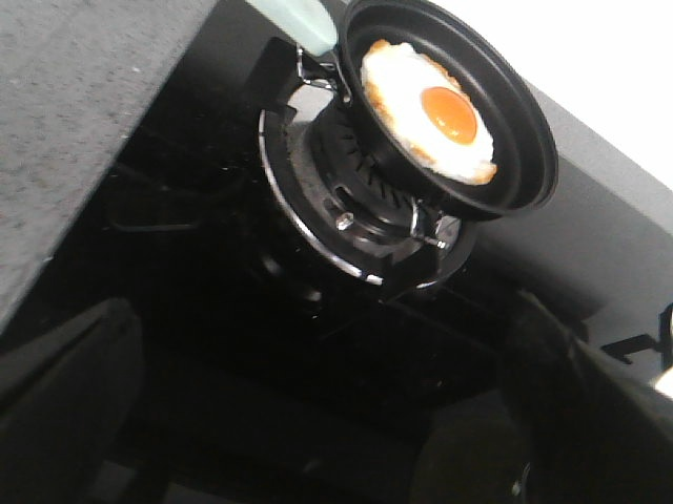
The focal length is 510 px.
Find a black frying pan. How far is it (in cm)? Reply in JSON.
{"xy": [522, 186], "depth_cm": 34.0}
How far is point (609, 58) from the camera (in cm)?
55.8
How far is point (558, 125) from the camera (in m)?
0.586
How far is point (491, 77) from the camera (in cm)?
36.5
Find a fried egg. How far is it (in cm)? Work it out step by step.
Pixel: (424, 107)
Opposite edges: (373, 45), (486, 183)
Size in the image = sqrt((486 - 373)^2 + (183 - 45)^2) = 178 px
Actual size: about 10.9 cm
Distance = focal length * actual size / size in the image = 510 * 10.9 / 178 = 31.2 cm
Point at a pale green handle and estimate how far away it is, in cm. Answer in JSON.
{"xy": [305, 20], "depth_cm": 23.1}
